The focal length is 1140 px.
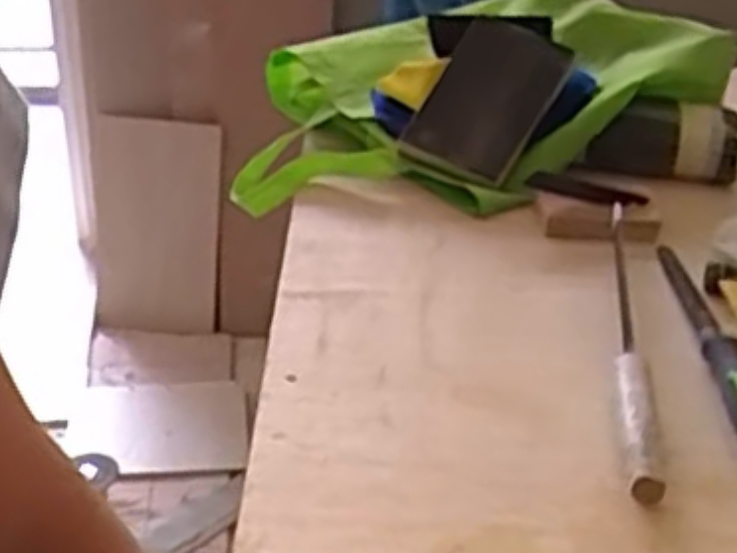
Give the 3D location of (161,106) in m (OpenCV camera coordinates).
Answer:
(-0.378, -0.311, 2.052)

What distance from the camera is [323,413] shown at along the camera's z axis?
0.70 metres

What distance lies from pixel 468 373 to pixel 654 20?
0.41 meters

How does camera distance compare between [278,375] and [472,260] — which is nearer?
[278,375]

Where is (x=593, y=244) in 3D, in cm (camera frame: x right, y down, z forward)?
(17.1, -2.4, 87.9)

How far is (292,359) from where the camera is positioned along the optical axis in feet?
2.44

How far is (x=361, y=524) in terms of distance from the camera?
2.048ft

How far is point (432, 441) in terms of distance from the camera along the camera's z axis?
26.75 inches

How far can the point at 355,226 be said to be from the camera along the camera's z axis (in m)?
0.91

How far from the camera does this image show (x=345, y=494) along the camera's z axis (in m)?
0.64

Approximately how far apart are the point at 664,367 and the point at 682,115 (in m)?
0.28

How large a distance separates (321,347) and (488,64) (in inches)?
15.85

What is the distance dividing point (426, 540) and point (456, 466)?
60 mm

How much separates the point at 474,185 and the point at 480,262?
8.4 cm

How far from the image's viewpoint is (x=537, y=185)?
89.8 cm

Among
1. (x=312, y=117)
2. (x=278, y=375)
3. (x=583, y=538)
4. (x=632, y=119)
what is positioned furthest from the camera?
(x=312, y=117)

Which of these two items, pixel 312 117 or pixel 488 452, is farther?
pixel 312 117

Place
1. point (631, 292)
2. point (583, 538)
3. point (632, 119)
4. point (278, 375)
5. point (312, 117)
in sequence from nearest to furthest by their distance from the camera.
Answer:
point (583, 538)
point (278, 375)
point (631, 292)
point (632, 119)
point (312, 117)

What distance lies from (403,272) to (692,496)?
0.28 metres

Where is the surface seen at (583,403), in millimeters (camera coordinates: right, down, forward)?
(130, 77, 701)

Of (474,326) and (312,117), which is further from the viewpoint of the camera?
(312,117)

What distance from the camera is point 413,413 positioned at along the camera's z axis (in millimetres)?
695

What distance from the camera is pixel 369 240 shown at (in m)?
0.88
